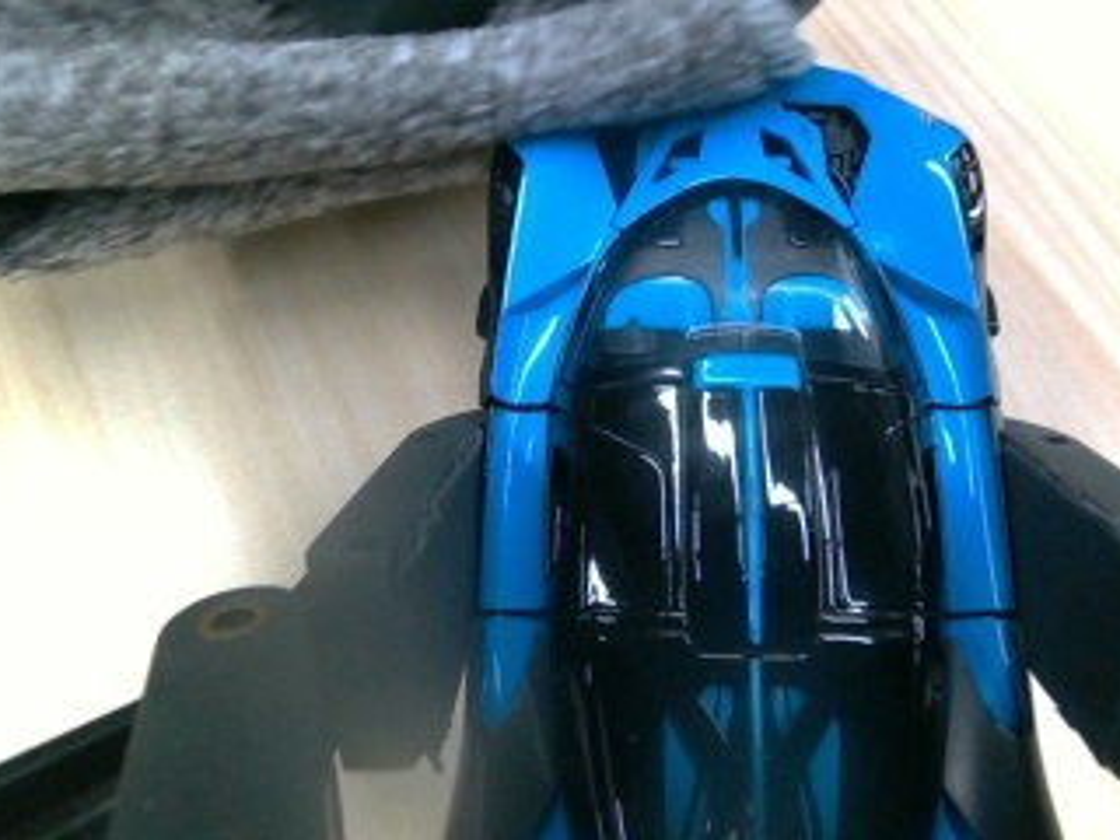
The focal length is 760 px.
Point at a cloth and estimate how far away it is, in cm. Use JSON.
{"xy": [141, 124], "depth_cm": 10.7}
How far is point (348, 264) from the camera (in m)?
0.17
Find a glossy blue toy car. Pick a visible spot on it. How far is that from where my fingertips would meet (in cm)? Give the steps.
Where the fingertips would meet: pixel (724, 463), depth ≈ 11.2 cm
Glossy blue toy car: pixel (750, 670), depth ≈ 7.4 cm
Forward = object depth − fingertip depth = 7.4 − 11.2 = -3.8 cm
Right of the fingertips ≈ 0.0 cm
Down from the fingertips ≈ 1.8 cm
Distance = √(forward² + right² + down²) = √((-3.8)² + 0.0² + 1.8²) = 4.2 cm
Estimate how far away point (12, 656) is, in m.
0.14
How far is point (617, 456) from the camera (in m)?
0.08
